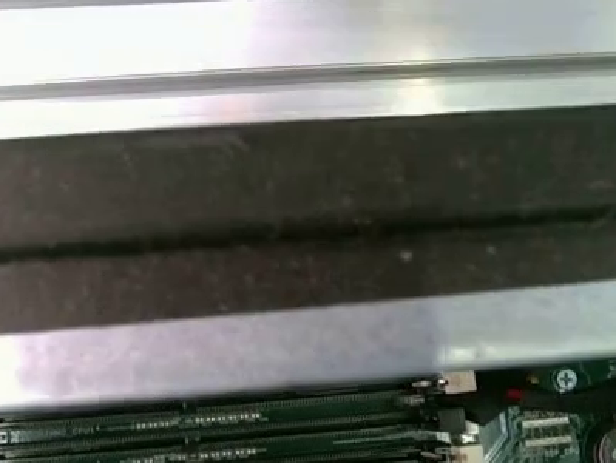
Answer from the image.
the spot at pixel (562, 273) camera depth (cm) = 4
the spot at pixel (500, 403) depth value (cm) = 17
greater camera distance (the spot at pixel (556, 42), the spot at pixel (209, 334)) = spot at pixel (556, 42)
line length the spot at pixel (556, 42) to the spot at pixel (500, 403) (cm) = 16
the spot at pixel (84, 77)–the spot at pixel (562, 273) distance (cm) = 22
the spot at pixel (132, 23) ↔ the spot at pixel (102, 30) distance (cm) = 1
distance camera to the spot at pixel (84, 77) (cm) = 23
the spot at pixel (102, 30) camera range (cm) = 23
